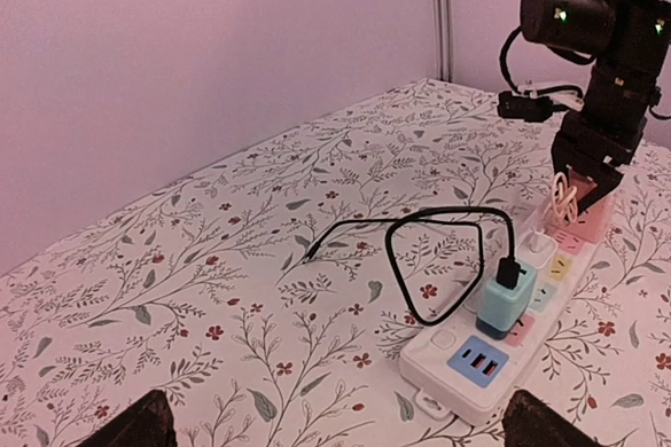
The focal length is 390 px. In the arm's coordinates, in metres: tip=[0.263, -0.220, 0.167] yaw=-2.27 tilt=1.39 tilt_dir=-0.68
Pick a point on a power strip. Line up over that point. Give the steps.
Power strip: at (467, 373)
Going straight down, the gripper lands: below the picture
Error right in the picture ~ 0.074 m
Error up in the picture ~ 0.091 m
Picture right, in the arm's axes = (cos(yaw), sin(yaw)) = (cos(-2.27), sin(-2.27)) = (-0.644, -0.765)
Picture up, in the arm's axes = (-sin(yaw), cos(yaw)) = (0.765, -0.644)
Move = error right * picture right + error up * picture up = 0.074 * (-0.644, -0.765) + 0.091 * (0.765, -0.644) = (0.022, -0.115) m
Goal = tip + move = (0.263, -0.220) + (0.022, -0.115) = (0.285, -0.335) m
Distance to move = sqrt(0.022**2 + (-0.115)**2) = 0.117 m
Already lined up (within 0.02 m)? 0.117 >= 0.02, so no
